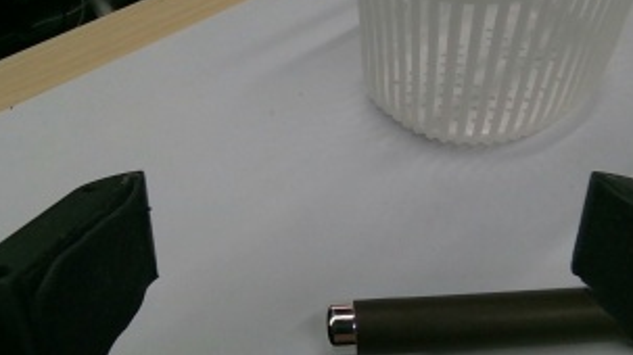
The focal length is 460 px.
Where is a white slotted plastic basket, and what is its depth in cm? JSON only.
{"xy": [491, 13], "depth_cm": 15.4}
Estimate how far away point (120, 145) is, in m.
0.240
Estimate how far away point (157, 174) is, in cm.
22.4
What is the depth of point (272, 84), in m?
0.258
